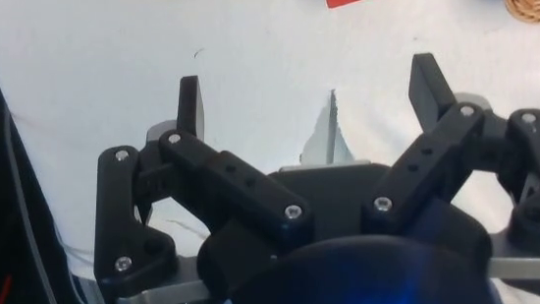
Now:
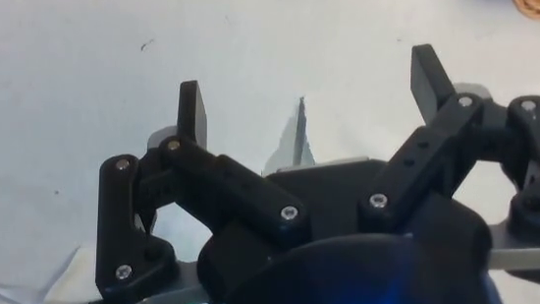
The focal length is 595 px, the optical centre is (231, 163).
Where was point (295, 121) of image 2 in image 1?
[327, 110]
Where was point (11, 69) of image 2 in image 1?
[88, 77]
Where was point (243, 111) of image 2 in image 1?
[282, 103]
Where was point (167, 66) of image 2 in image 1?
[216, 69]
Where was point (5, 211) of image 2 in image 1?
[86, 190]
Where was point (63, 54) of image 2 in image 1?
[130, 63]
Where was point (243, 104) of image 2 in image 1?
[282, 97]
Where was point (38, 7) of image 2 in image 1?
[109, 27]
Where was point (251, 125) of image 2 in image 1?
[289, 114]
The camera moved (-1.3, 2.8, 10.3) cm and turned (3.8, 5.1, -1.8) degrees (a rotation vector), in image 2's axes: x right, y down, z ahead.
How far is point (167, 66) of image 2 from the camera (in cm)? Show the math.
Same point in image 1: (216, 69)
Lens distortion: small
Without the rotation = (216, 69) rotated by (-3.8, -5.1, 1.8) degrees = (165, 107)
Parallax in y = 107 − 66 = 41 px
Pixels from centre = 107 − 163 = -56 px
Depth = (focal length × move down − pixels from centre × move ahead) / parallax = (595 × 2.8 − (-56) × 10.3) / 41 = (1666 − (-576.8)) / 41 = 2242.8 / 41 = 54.7 cm
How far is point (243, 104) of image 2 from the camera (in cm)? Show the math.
Same point in image 1: (282, 97)
Lens distortion: small
Without the rotation = (282, 97) rotated by (-3.8, -5.1, 1.8) degrees = (230, 138)
Parallax in y = 138 − 104 = 34 px
Pixels from centre = 138 − 163 = -25 px
Depth = (focal length × move down − pixels from centre × move ahead) / parallax = (595 × 2.8 − (-25) × 10.3) / 34 = (1666 − (-257.5)) / 34 = 1923.5 / 34 = 56.6 cm
